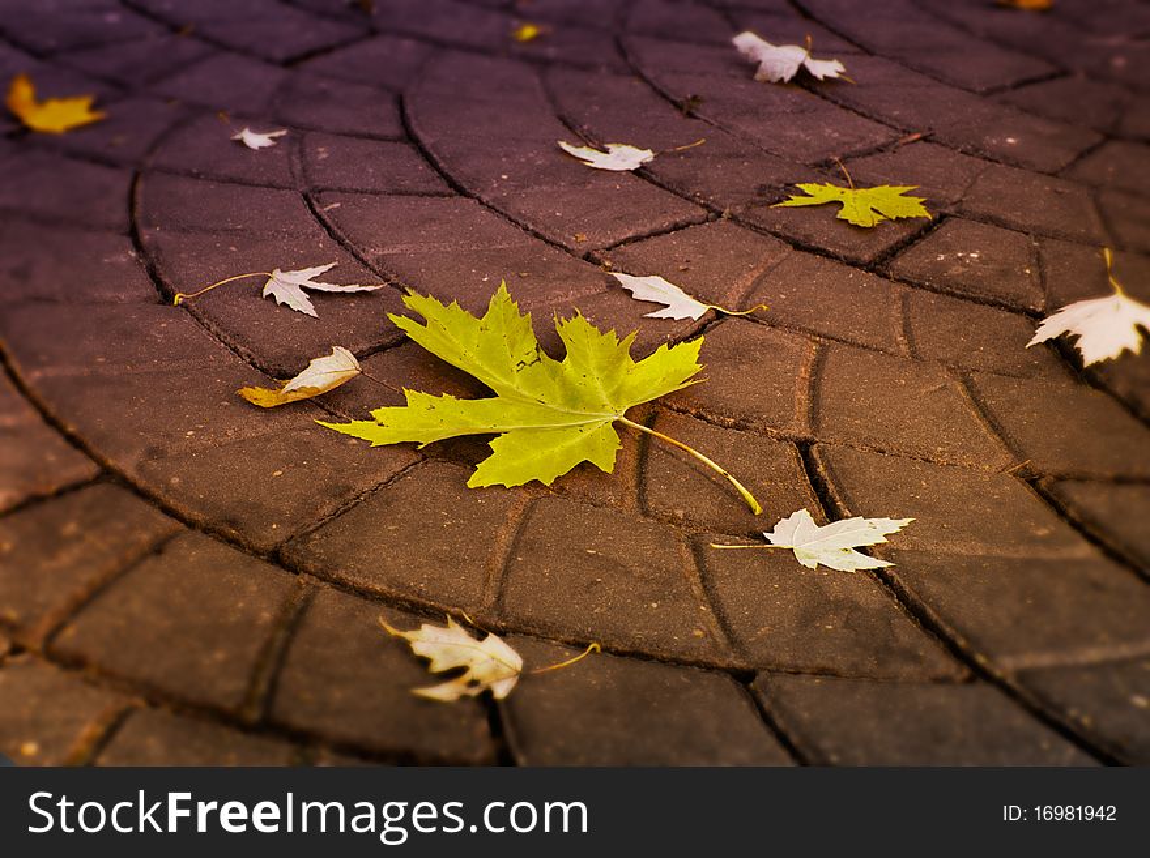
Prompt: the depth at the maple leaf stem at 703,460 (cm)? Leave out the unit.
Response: 59.7

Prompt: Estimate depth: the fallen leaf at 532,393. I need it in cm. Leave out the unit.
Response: 60.4

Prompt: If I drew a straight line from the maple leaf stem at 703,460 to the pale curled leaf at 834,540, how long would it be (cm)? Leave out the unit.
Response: 5.7

